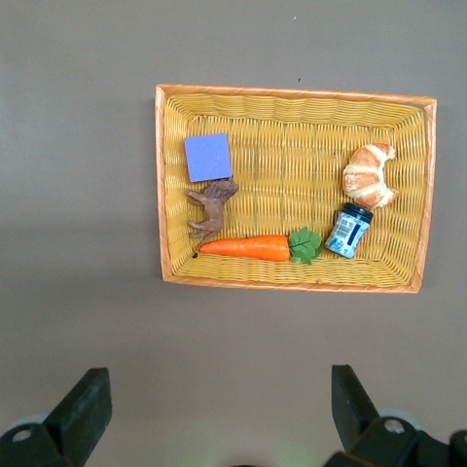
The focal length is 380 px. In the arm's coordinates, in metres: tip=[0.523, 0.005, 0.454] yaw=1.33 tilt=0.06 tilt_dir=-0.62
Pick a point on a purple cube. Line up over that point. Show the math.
Purple cube: at (207, 151)
Spot straight below the gripper: (243, 224)
Offset right in the image ≈ -0.047 m
Offset up in the image ≈ 0.113 m
Image right, in the arm's axes = (cos(yaw), sin(yaw)) = (cos(1.33), sin(1.33)) = (0.238, 0.971)
Image up, in the arm's axes = (-sin(yaw), cos(yaw)) = (-0.971, 0.238)
Move = offset right · image right + offset up · image up = -0.047 · (0.238, 0.971) + 0.113 · (-0.971, 0.238) = (-0.121, -0.019) m
Goal = tip + move = (0.523, 0.005) + (-0.121, -0.019) = (0.402, -0.014) m
Distance to move = √((-0.121)² + (-0.019)²) = 0.122 m
Already lined up (within 0.02 m)? 0.122 ≥ 0.02, so no
